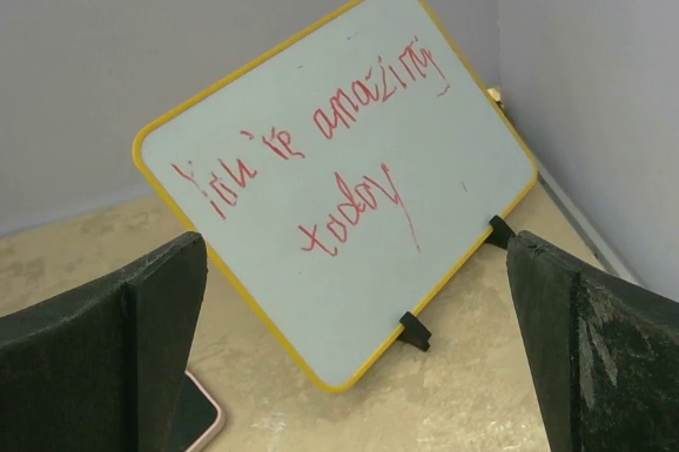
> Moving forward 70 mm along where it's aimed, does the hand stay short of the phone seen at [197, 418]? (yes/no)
no
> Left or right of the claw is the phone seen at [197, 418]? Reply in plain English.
My answer: left.
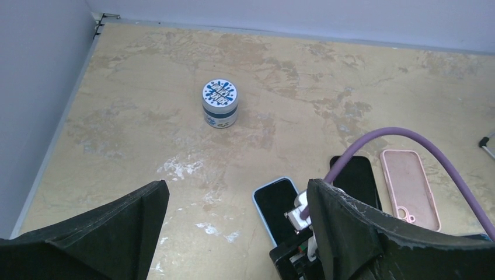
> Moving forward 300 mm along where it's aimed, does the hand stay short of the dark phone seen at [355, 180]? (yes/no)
no
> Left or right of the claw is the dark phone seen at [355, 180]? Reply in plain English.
My answer: right.
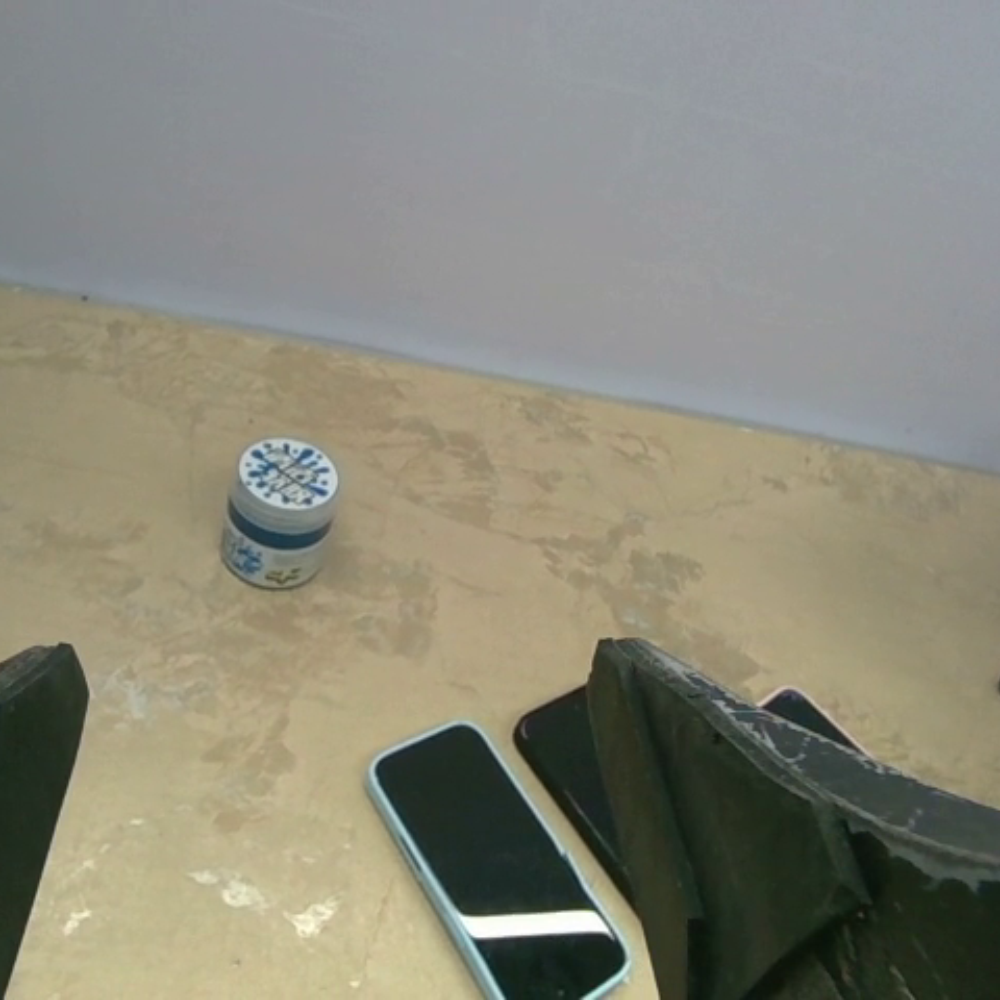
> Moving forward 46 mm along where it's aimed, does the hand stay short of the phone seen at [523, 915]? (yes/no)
yes
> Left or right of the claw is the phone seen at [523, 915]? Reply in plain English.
My answer: right.
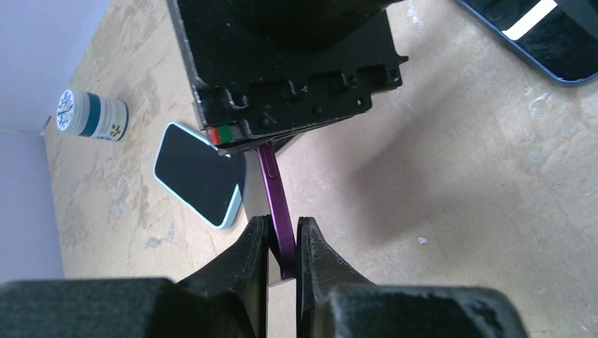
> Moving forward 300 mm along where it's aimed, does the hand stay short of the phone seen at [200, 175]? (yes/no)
no
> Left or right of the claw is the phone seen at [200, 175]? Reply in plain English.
My answer: left.
